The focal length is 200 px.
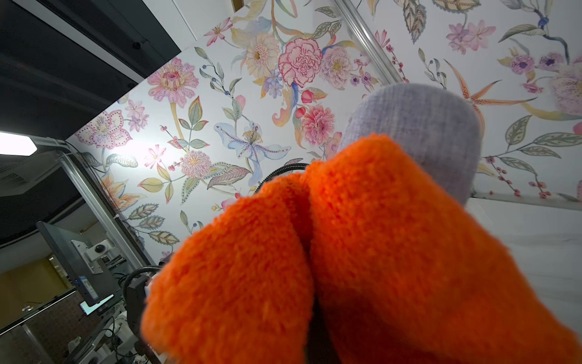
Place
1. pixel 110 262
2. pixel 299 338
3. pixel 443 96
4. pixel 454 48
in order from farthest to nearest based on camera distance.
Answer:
pixel 110 262 → pixel 454 48 → pixel 443 96 → pixel 299 338

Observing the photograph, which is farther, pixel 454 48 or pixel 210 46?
pixel 210 46

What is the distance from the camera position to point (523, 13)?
0.378m

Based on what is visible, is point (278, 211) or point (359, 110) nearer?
point (278, 211)

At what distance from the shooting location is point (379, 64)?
0.712m

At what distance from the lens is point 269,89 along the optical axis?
71.6cm

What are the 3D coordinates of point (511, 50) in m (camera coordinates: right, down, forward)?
(0.473, -0.239, 0.420)

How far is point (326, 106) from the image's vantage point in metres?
0.725

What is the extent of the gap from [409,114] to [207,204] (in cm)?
71.0

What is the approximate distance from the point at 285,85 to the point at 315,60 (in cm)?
13.9

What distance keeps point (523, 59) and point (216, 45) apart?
2.639 feet

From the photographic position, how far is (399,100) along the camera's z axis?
9.3 centimetres

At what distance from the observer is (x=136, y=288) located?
1.065 ft

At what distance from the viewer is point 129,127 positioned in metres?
0.692

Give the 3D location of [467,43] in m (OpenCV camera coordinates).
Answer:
(0.434, -0.290, 0.480)

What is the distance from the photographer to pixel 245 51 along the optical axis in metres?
0.710

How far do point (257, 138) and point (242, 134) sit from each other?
0.055m
